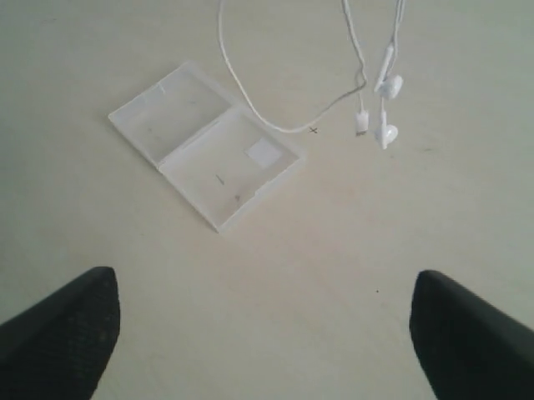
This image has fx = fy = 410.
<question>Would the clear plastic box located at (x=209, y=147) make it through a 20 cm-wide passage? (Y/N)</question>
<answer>Y.</answer>
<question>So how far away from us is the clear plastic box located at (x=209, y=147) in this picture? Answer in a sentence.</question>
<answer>That's 41.8 cm.</answer>
